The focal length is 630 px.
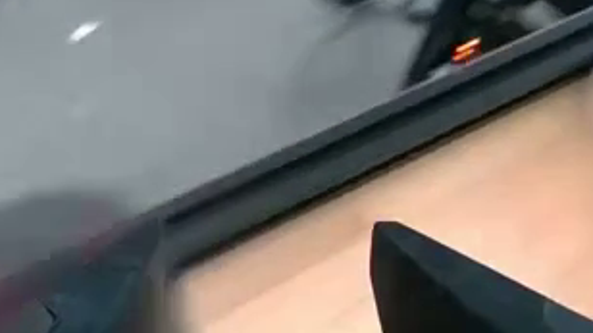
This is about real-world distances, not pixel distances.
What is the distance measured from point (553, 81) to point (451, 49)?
0.71m

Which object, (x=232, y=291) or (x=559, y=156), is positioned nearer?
(x=232, y=291)

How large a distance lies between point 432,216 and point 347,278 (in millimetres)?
43

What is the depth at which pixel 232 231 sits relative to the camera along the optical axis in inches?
8.38

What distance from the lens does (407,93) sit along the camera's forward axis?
0.25 meters

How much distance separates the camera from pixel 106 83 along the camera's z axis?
1.28 m

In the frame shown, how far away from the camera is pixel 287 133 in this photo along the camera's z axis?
1280 millimetres

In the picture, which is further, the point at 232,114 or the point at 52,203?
the point at 232,114

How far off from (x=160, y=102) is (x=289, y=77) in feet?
0.94

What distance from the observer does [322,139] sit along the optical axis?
9.00 inches

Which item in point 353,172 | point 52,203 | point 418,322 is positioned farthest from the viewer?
point 353,172

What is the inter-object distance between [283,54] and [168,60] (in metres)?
0.26

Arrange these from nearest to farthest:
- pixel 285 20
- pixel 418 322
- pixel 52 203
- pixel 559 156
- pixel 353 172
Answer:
pixel 418 322, pixel 52 203, pixel 353 172, pixel 559 156, pixel 285 20

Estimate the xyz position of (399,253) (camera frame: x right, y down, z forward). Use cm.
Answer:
(1.5, 1.3, 9.6)

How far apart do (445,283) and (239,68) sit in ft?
4.26

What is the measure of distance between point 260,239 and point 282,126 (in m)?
1.07

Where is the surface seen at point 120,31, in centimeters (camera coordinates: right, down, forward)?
(-39.8, -30.5, 136.4)

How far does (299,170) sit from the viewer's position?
0.738 ft

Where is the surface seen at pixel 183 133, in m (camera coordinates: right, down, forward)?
(-0.229, -0.066, 1.243)

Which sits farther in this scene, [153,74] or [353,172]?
[153,74]

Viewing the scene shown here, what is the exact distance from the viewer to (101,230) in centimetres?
14.1

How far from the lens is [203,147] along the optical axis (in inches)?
48.54

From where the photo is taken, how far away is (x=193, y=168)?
3.954 ft
